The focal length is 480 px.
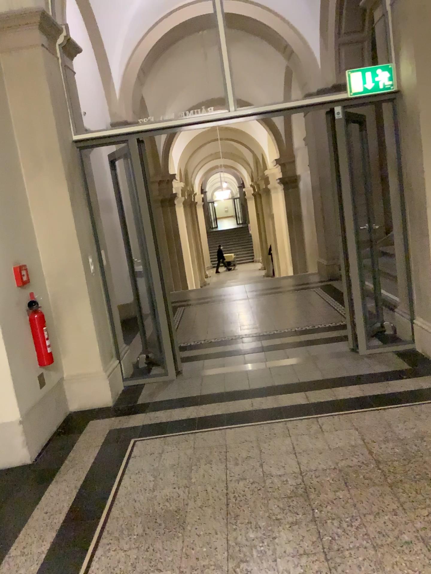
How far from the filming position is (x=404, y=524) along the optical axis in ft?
6.71

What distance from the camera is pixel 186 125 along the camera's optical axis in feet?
12.9

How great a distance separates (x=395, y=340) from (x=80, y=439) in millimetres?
2843

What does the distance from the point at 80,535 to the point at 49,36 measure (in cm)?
334

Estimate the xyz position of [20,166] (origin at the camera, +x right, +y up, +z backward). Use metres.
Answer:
(-1.43, 0.84, -3.50)

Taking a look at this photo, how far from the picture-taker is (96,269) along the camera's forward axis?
399cm

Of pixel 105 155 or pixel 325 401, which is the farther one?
pixel 105 155

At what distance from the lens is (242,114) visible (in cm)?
391

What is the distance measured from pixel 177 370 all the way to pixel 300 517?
2414 millimetres

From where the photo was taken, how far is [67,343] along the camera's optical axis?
3.85 meters

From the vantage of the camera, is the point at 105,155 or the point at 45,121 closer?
the point at 45,121

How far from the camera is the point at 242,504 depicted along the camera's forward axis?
2.31 meters

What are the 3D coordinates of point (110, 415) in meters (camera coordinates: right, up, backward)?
(-0.80, -1.03, -3.66)

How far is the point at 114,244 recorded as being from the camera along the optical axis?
4.75 m

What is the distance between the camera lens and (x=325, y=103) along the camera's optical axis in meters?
3.88

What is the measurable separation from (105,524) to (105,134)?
2.91 metres

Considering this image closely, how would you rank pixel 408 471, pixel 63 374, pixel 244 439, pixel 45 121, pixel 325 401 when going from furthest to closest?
pixel 63 374
pixel 45 121
pixel 325 401
pixel 244 439
pixel 408 471

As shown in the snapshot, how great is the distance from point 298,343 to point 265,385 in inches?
43.1

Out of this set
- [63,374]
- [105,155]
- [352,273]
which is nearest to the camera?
[63,374]

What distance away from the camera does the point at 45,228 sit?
3.68 meters

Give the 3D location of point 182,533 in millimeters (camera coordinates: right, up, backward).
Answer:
(-149, -1153, -2170)

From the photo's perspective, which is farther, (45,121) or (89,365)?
(89,365)

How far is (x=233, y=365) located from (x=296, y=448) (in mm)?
1662
